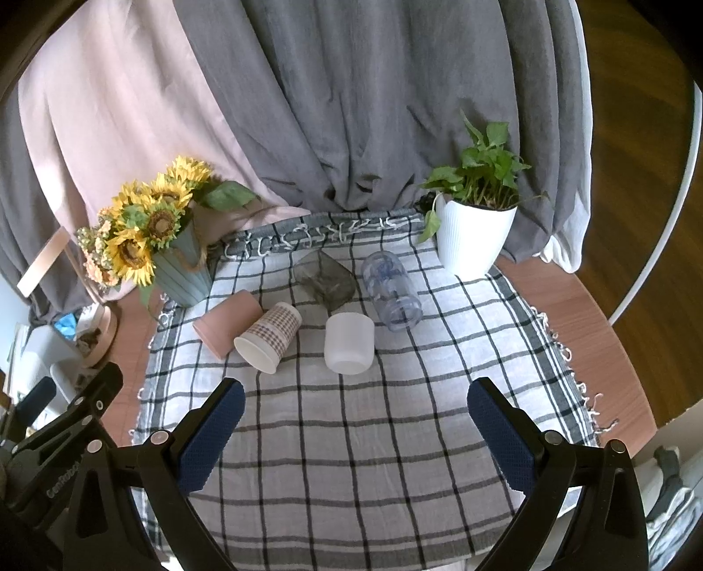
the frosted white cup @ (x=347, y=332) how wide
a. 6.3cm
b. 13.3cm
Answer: a
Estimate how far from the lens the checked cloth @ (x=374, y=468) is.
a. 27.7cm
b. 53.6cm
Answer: a
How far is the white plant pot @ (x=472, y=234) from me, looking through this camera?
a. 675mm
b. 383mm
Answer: b
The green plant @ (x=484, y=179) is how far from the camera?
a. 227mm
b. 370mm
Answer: b
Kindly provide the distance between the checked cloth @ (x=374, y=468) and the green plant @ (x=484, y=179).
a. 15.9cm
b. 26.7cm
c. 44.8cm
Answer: c
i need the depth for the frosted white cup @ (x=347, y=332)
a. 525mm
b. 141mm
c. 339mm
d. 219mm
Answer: c
